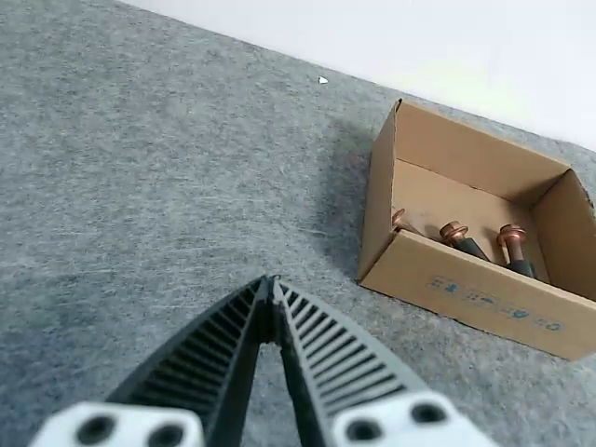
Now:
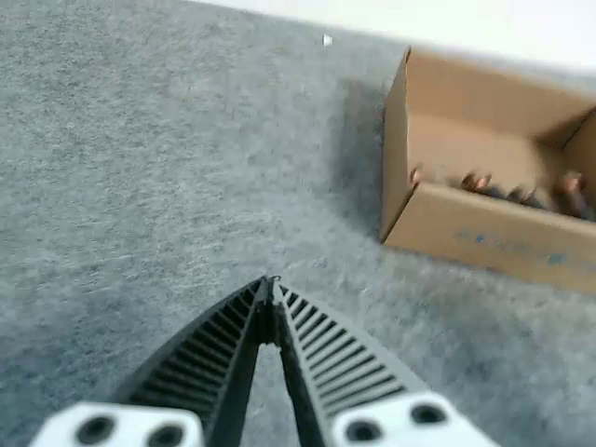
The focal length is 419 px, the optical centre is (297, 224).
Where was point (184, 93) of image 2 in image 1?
[182, 115]
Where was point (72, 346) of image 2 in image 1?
[40, 358]
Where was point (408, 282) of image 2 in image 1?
[380, 325]
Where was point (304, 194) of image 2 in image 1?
[288, 227]
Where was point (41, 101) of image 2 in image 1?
[37, 105]
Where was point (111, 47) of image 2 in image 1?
[113, 61]
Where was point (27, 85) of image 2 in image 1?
[25, 88]
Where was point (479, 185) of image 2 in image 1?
[455, 237]
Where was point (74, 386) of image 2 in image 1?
[37, 400]
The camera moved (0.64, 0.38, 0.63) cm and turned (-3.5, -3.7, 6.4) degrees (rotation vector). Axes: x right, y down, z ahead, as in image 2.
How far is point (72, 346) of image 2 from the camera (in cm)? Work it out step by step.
Match in image 1: (40, 358)
Lens distortion: small
Corrected for the turn = (40, 358) rotated by (3.5, 3.7, -6.4) degrees = (94, 351)
Disparity in x = 94 - 72 = 22 px
Pixels from centre = 94 - 297 = -203 px
Depth = (focal length * move right - pixels from centre * move ahead) / disparity = (419 * 0.64 - (-203) * 0.63) / 22 = (268.16 - (-127.89)) / 22 = 396.05 / 22 = 18.0 cm
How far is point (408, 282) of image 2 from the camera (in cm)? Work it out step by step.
Match in image 1: (380, 325)
Lens distortion: small
Corrected for the turn = (380, 325) rotated by (3.5, 3.7, -6.4) degrees = (417, 288)
Disparity in x = 417 - 408 = 9 px, too small to triangulate
Depth ~ 23.2 cm
